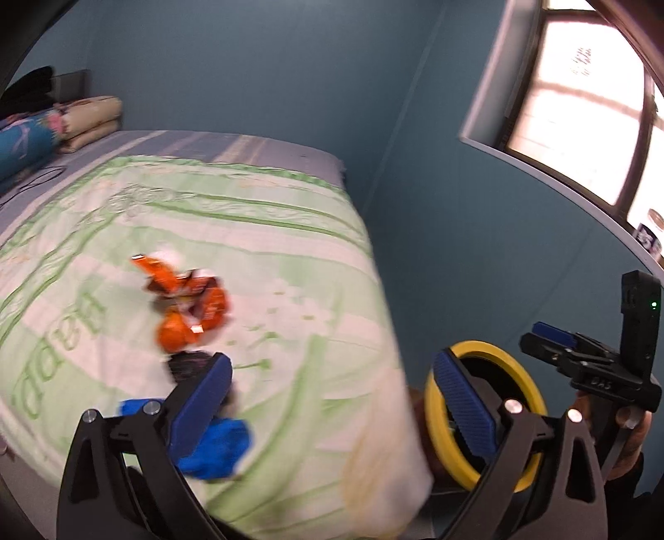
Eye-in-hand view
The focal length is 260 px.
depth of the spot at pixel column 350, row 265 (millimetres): 486
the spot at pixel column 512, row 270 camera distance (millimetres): 542
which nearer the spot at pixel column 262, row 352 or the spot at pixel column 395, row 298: spot at pixel column 262, row 352
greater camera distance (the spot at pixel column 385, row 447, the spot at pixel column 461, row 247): spot at pixel column 461, row 247
